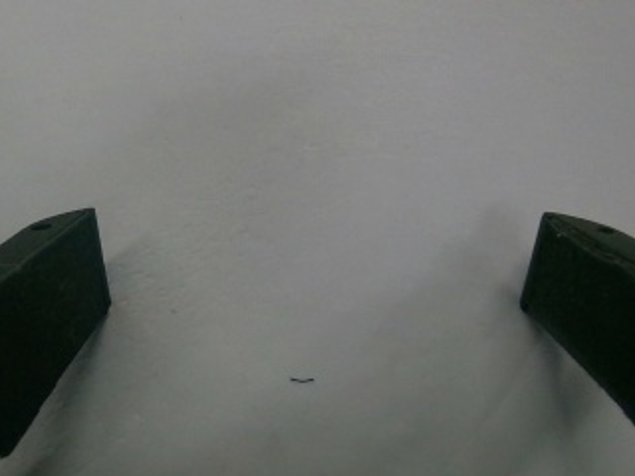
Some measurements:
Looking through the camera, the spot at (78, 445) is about 81 mm away.
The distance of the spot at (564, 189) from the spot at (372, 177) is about 50 mm.
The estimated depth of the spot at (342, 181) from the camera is 111 mm.
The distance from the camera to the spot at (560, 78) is 133 mm.
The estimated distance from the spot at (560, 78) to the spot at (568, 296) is 85 mm.
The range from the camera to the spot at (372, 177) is 112 mm.
